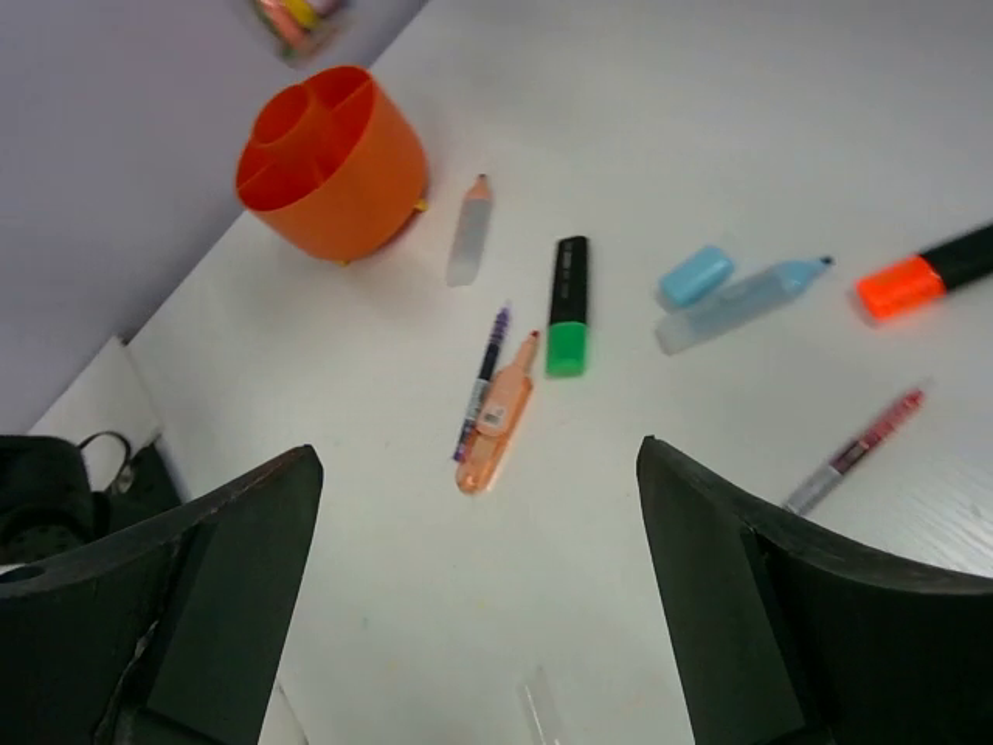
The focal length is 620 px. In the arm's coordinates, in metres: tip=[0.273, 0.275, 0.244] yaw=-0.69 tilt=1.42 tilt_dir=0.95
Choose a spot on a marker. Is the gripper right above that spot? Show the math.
Marker: at (928, 275)
Where the gripper would land: (674, 603)
Gap right in the picture: about 0.157 m
Gap up in the picture: about 0.140 m
Picture right, in the arm's axes = (cos(yaw), sin(yaw)) = (cos(-0.69), sin(-0.69)) = (0.771, -0.637)
Picture up, in the arm's axes = (-sin(yaw), cos(yaw)) = (0.637, 0.771)
Move = gap right * picture right + gap up * picture up = 0.157 * (0.771, -0.637) + 0.140 * (0.637, 0.771) = (0.210, 0.008) m
New position = tip + move = (0.273, 0.275) + (0.210, 0.008) = (0.483, 0.283) m
Distance to move = sqrt(0.210^2 + 0.008^2) = 0.210 m
Lined up (within 0.02 m)? 0.210 >= 0.02, so no
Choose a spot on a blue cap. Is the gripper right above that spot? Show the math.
Blue cap: at (708, 267)
Where the gripper would land: (674, 603)
Gap right in the picture: about 0.055 m
Gap up in the picture: about 0.184 m
Picture right, in the arm's axes = (cos(yaw), sin(yaw)) = (cos(-0.69), sin(-0.69)) = (0.771, -0.637)
Picture up, in the arm's axes = (-sin(yaw), cos(yaw)) = (0.637, 0.771)
Move = gap right * picture right + gap up * picture up = 0.055 * (0.771, -0.637) + 0.184 * (0.637, 0.771) = (0.160, 0.107) m
New position = tip + move = (0.273, 0.275) + (0.160, 0.107) = (0.433, 0.382) m
Distance to move = sqrt(0.160^2 + 0.107^2) = 0.192 m
Lined up (within 0.02 m)? 0.192 >= 0.02, so no
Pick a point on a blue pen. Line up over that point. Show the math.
Blue pen: at (481, 387)
Where the gripper would land: (674, 603)
Gap right in the picture: about -0.105 m
Gap up in the picture: about 0.148 m
Picture right, in the arm's axes = (cos(yaw), sin(yaw)) = (cos(-0.69), sin(-0.69)) = (0.771, -0.637)
Picture up, in the arm's axes = (-sin(yaw), cos(yaw)) = (0.637, 0.771)
Move = gap right * picture right + gap up * picture up = -0.105 * (0.771, -0.637) + 0.148 * (0.637, 0.771) = (0.013, 0.181) m
New position = tip + move = (0.273, 0.275) + (0.013, 0.181) = (0.286, 0.456) m
Distance to move = sqrt(0.013^2 + 0.181^2) = 0.181 m
Lined up before the move (within 0.02 m)? 0.181 >= 0.02, so no
